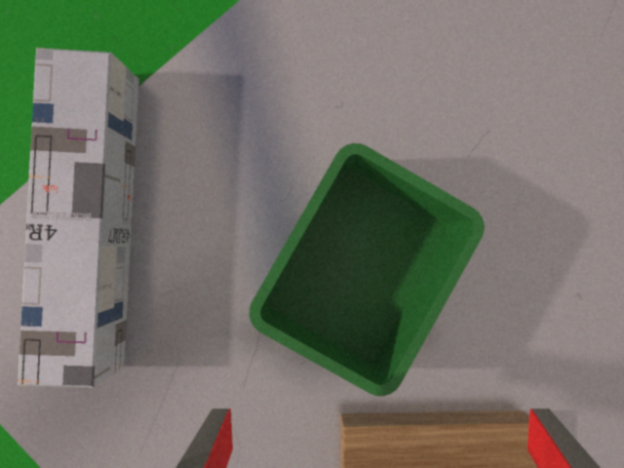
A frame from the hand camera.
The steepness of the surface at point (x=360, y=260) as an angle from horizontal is 0°.
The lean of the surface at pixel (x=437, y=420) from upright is 1°.
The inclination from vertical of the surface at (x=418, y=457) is 90°.
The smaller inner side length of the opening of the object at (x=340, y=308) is 5.7 cm.
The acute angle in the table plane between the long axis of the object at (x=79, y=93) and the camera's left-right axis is 87°.
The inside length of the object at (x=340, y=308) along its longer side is 7.4 cm.
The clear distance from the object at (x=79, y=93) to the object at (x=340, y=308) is 6.0 cm.
